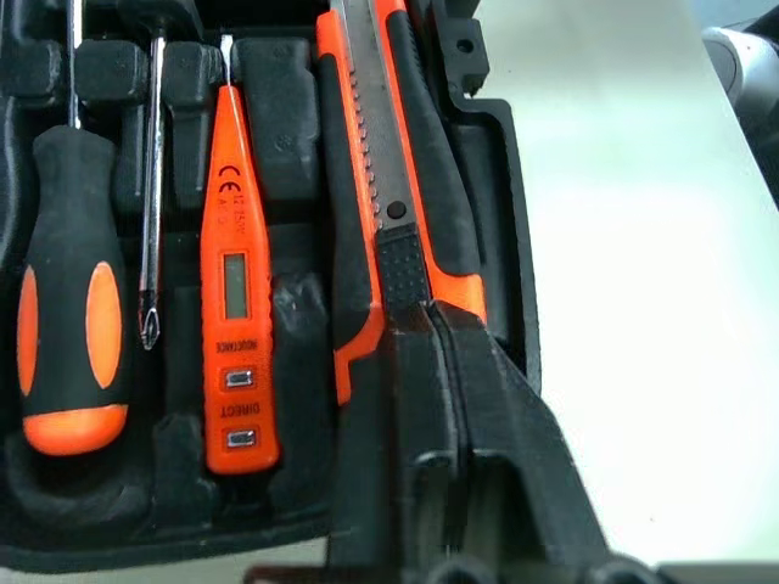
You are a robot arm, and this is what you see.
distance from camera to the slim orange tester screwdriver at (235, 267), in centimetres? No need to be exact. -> 12 centimetres.
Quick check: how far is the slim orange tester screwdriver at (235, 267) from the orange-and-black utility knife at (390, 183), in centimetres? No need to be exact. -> 4 centimetres.
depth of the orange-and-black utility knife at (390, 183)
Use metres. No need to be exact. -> 0.12 metres.
